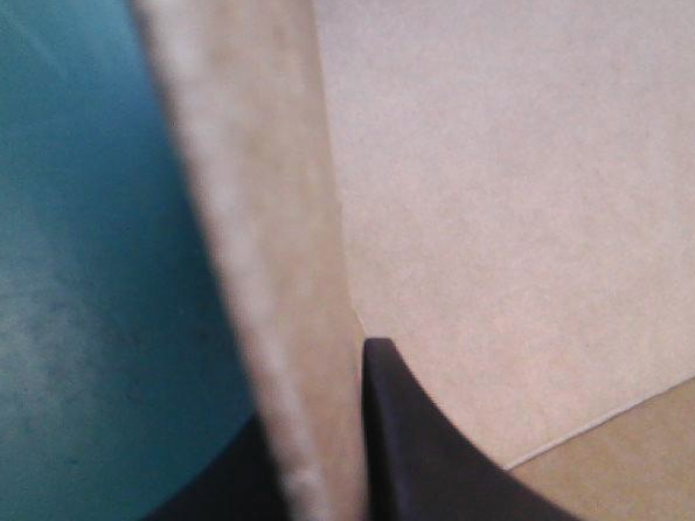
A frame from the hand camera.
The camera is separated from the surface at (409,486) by 2.7 in.
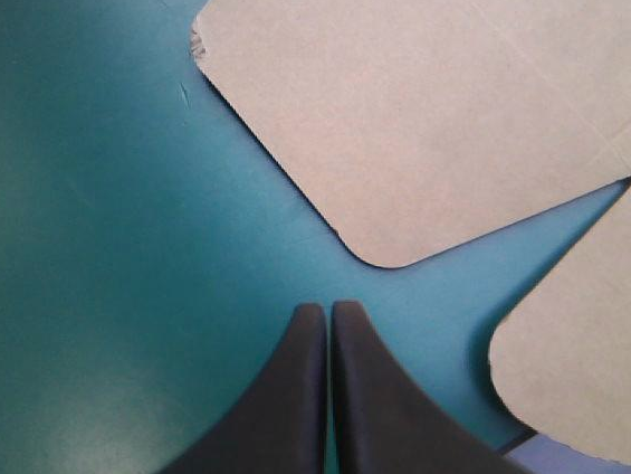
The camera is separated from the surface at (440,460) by 2.6 in.
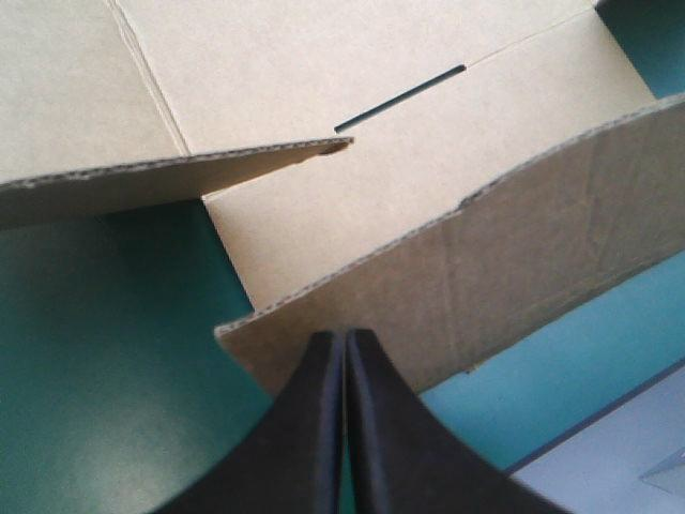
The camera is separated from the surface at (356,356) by 4.0 in.
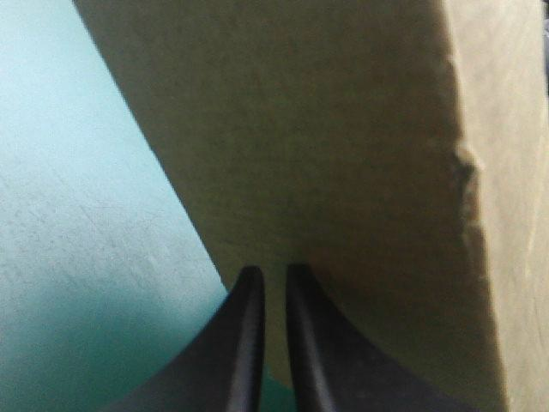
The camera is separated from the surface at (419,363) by 4.3 in.
